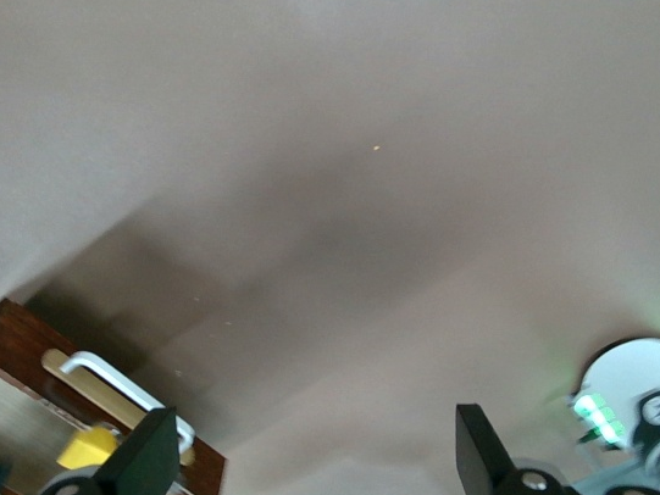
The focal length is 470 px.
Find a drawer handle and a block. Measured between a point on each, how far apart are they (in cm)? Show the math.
Drawer handle: at (103, 381), depth ≈ 52.7 cm
Block: at (88, 448), depth ≈ 49.8 cm
Offset across the image ≈ 6.3 cm
Depth offset = 52.7 - 49.8 = 2.9 cm
Distance = √(offset across the image² + depth offset²) = √(6.3² + 2.9²) = 6.9 cm
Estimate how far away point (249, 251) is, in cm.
60.7
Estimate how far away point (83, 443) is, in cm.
49.7
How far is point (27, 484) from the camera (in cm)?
60.2
